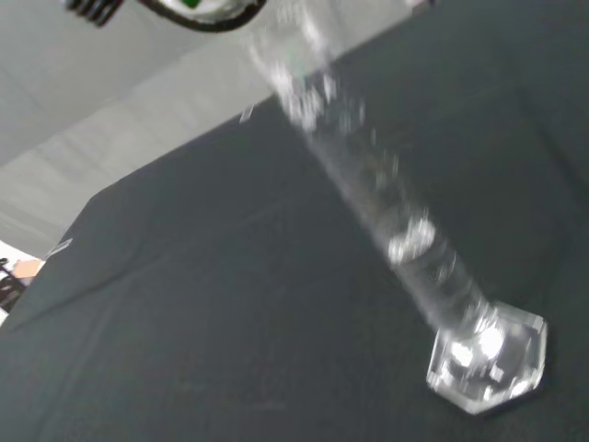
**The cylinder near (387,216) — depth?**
22.9 cm.

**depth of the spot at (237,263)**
50.7 cm.

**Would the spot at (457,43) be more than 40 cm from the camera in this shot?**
Yep.

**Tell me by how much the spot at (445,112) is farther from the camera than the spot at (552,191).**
15.3 cm.

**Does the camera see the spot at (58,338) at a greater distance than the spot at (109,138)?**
Nope.

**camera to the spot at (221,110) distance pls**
194.1 cm.

